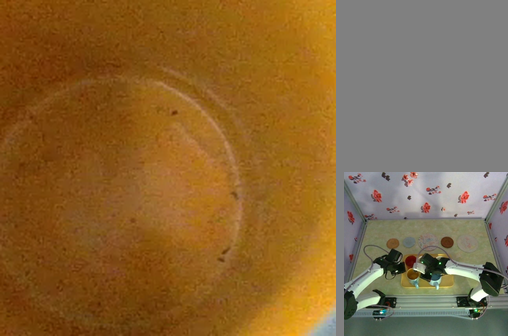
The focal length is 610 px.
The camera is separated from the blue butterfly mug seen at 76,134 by 140 millimeters.
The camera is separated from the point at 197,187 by 137 millimeters.
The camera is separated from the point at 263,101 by 114 millimeters.
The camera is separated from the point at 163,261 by 135 millimeters.
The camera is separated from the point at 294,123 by 103 millimeters.
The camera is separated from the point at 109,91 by 141 millimeters.
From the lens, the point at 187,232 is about 135 millimeters away.
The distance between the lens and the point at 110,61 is 136 millimeters.
